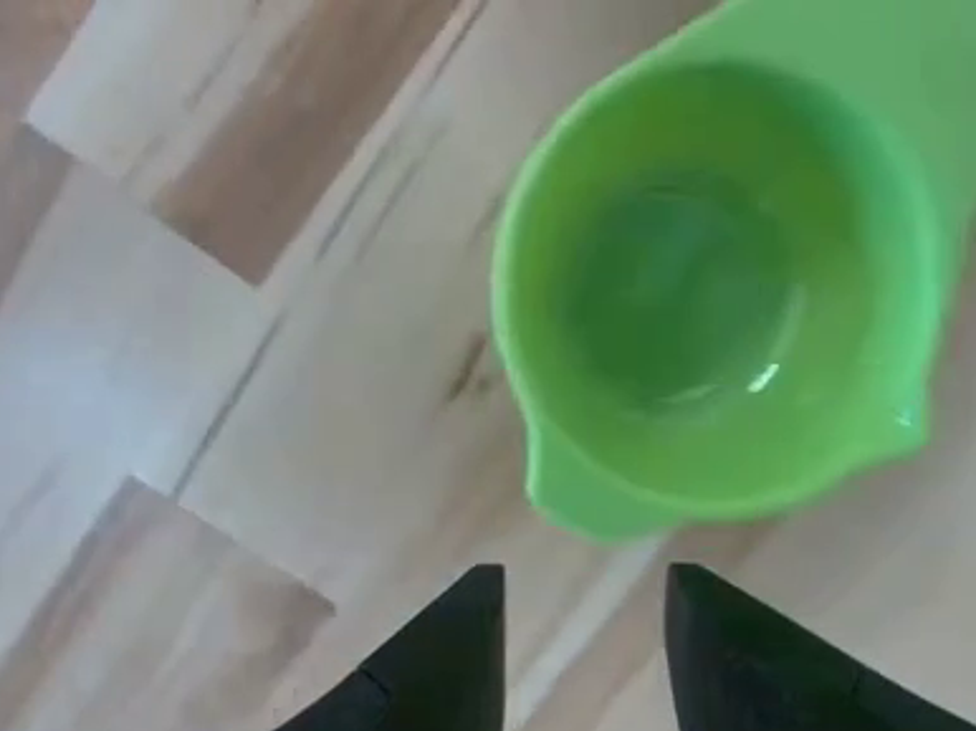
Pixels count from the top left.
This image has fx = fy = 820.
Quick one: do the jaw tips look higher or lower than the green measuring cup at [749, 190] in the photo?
Lower.
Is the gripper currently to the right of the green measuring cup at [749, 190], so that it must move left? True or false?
False.
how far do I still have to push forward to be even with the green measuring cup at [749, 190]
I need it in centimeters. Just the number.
4.5
